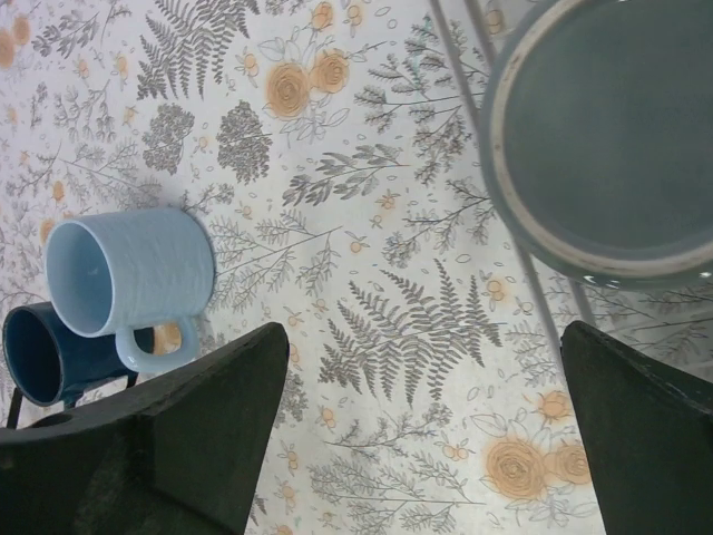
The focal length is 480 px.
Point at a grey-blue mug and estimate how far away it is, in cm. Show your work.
Position in the image: (39, 361)
Edges: (34, 305), (82, 394)
Size in the image = sqrt((82 - 34)^2 + (394 - 305)^2) = 101 px
True size: about 8.5 cm
Depth = focal length * true size / size in the image = 480 * 8.5 / 101 = 40.4 cm
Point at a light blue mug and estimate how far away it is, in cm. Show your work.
Position in the image: (128, 259)
Edges: (123, 211), (140, 371)
Size in the image = sqrt((140 - 123)^2 + (371 - 211)^2) = 161 px
True size: about 12.4 cm
Depth = focal length * true size / size in the image = 480 * 12.4 / 161 = 37.0 cm
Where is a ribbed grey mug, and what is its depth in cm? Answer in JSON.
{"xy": [673, 106], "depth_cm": 14.1}
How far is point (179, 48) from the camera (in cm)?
39.6
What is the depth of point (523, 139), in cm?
16.0
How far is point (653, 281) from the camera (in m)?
0.147
